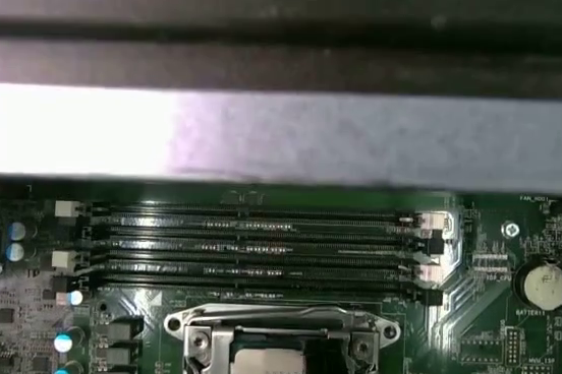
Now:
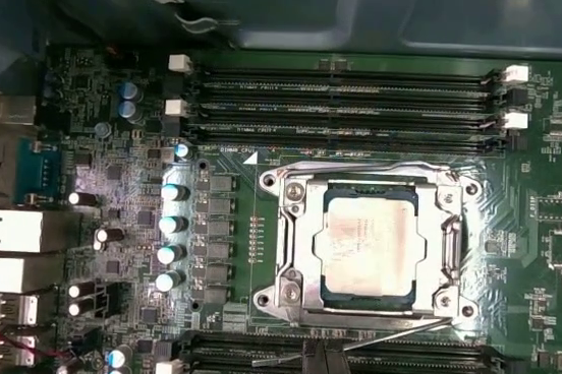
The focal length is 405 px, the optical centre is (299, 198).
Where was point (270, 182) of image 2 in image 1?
[175, 325]
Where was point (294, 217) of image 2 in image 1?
[200, 367]
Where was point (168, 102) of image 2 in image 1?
[55, 253]
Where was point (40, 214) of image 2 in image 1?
out of view
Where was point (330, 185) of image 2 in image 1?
[237, 333]
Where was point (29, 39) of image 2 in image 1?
out of view
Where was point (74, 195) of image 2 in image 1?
out of view
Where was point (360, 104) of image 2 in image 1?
[271, 243]
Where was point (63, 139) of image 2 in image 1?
out of view
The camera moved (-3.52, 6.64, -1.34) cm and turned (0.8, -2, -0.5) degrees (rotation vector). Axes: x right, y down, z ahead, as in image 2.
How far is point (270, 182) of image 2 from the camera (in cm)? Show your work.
Same point in image 1: (175, 325)
Lens distortion: small
With the camera's turn undone = (175, 325) rotated by (-0.8, 2, 0.5) degrees = (189, 329)
Shift in y = 329 - 182 = 147 px
Pixels from centre = 329 - 198 = 131 px
Depth = (focal length · move down - pixels from centre · move ahead) / shift = (405 · 6.64 - 131 · (-1.34)) / 147 = (2689.2 - (-175.54)) / 147 = 2864.74 / 147 = 19.5 cm
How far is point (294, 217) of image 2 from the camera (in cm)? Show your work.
Same point in image 1: (200, 367)
Lens distortion: small
With the camera's turn undone = (200, 367) rotated by (-0.8, 2, 0.5) degrees = (213, 371)
Shift in y = 371 - 217 = 154 px
Pixels from centre = 371 - 198 = 173 px
Depth = (focal length · move down - pixels from centre · move ahead) / shift = (405 · 6.64 - 173 · (-1.34)) / 154 = (2689.2 - (-231.82)) / 154 = 2921.02 / 154 = 19.0 cm
